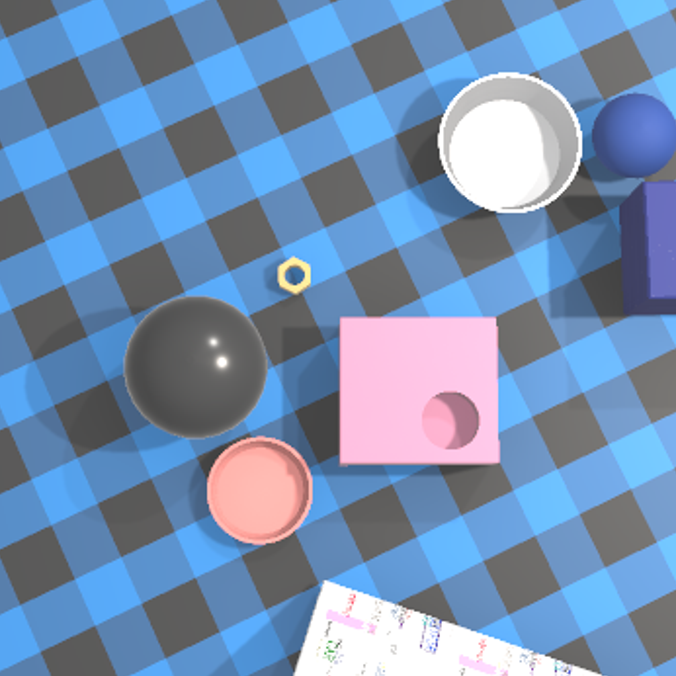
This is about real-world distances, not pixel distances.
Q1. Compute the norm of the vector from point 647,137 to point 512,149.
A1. about 0.07 m

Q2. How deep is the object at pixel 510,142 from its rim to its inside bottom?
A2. about 0.02 m

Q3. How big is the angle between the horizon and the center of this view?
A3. about 83°

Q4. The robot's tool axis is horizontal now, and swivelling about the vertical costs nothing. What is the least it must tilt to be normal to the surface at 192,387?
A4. about 68°

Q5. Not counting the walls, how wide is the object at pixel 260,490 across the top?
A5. about 0.05 m

